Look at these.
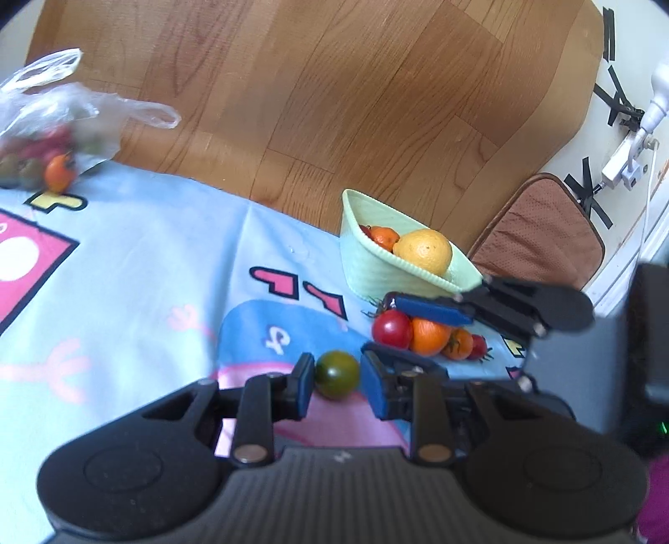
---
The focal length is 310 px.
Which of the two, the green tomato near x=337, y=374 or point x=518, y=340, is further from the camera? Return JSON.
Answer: {"value": "point x=518, y=340"}
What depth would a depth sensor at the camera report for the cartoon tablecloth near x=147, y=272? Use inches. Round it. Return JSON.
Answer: {"value_in": 6}
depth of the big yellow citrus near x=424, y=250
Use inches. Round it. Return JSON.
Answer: {"value_in": 11}
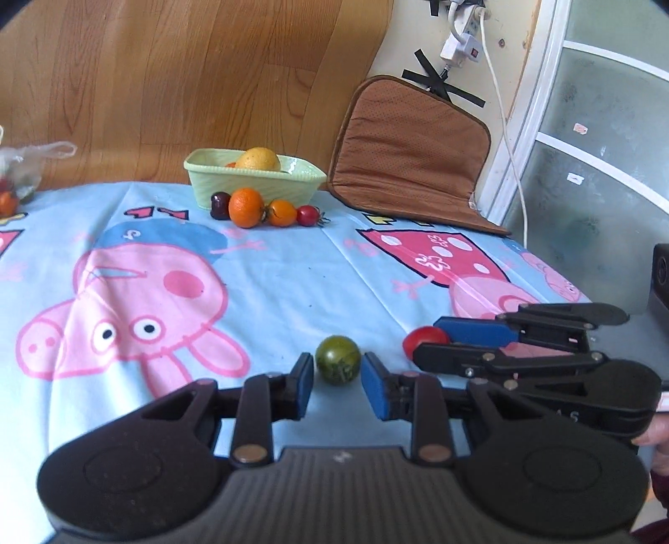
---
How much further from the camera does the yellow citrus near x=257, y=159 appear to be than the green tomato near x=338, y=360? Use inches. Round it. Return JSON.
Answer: {"value_in": 7}
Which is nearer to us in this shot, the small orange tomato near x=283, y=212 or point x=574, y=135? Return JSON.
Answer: {"value": "small orange tomato near x=283, y=212"}
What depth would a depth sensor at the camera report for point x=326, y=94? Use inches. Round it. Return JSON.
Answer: {"value_in": 18}
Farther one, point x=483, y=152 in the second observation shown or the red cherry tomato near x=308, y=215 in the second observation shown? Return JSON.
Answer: {"value": "point x=483, y=152 in the second observation shown"}
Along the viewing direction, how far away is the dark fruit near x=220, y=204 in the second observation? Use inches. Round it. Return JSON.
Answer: {"value_in": 12}
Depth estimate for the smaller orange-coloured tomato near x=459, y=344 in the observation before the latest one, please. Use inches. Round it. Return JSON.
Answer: {"value_in": 10}
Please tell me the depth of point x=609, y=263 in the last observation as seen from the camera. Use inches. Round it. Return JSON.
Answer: {"value_in": 18}
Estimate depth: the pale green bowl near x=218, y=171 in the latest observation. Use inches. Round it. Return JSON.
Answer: {"value_in": 12}
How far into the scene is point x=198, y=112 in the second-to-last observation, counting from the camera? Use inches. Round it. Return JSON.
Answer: {"value_in": 11}
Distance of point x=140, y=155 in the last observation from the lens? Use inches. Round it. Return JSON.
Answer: {"value_in": 15}
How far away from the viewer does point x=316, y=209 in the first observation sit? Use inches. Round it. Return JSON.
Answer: {"value_in": 15}
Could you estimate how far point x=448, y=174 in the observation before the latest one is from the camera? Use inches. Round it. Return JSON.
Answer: {"value_in": 15}
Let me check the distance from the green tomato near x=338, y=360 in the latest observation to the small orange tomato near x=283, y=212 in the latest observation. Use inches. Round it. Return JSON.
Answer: {"value_in": 8}
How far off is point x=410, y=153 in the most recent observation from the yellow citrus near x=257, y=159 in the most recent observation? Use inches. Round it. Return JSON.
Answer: {"value_in": 13}
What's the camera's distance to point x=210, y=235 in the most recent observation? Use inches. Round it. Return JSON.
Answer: {"value_in": 11}
